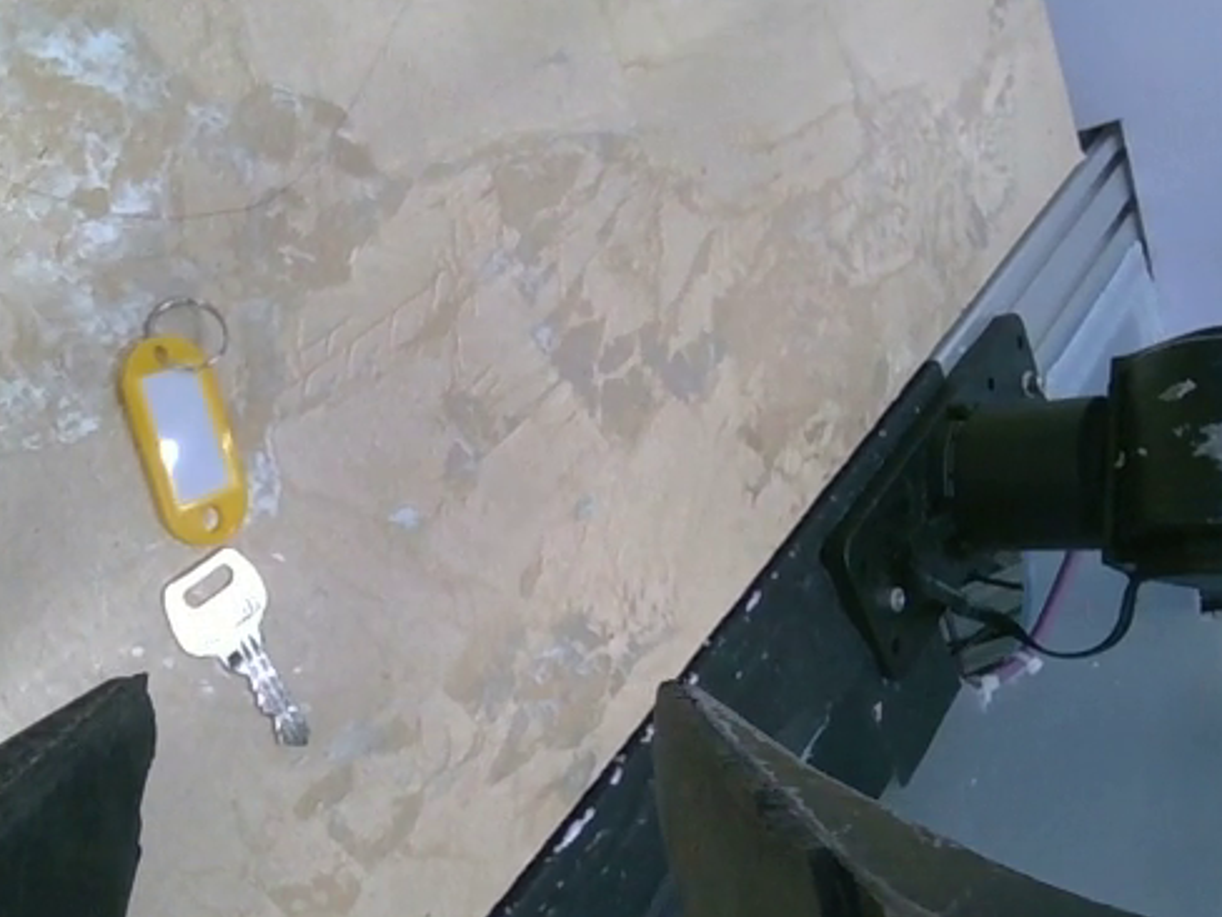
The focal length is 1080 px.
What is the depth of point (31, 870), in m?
0.103
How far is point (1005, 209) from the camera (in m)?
0.540
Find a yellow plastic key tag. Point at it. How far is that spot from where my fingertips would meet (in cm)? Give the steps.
Where the fingertips would meet: at (401, 705), depth ≈ 14.8 cm
Yellow plastic key tag: at (174, 407), depth ≈ 24.2 cm
Forward = object depth - fingertip depth = 24.2 - 14.8 = 9.4 cm
Right of the fingertips ≈ -5.6 cm
Down from the fingertips ≈ -5.1 cm
Straight-line distance = √(forward² + right² + down²) = √(9.4² + (-5.6)² + (-5.1)²) = 12.1 cm
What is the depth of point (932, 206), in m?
0.489
